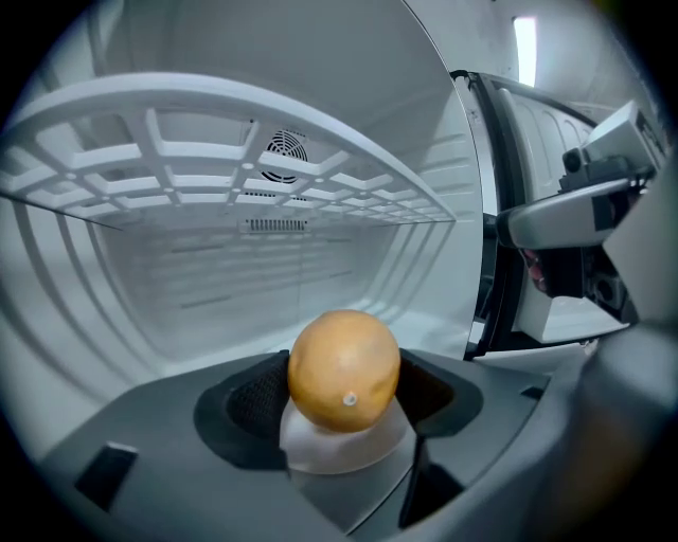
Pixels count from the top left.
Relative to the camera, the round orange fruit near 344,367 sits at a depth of 2.5 in.
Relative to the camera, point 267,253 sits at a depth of 8.2 in.
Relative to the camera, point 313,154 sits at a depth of 9.0 in.
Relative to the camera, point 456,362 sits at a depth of 2.4 in.
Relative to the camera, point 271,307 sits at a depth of 8.9 in.
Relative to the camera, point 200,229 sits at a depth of 5.7 in.
